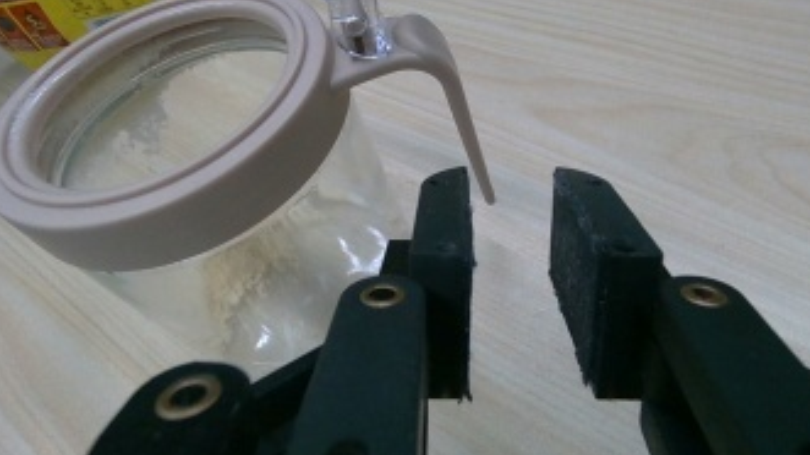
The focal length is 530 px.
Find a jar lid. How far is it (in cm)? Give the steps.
Location: (128, 226)
Opposite edges: (3, 214), (331, 50)
Apparent size = √((331 − 3)² + (214 − 50)²) = 367 px
Real size ≈ 7.1 cm
Distance from the camera = focal length × real size / apparent size = 530 × 7.1 / 367 = 10.3 cm
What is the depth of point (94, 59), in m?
0.14
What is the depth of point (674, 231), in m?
0.18
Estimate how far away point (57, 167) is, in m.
0.12
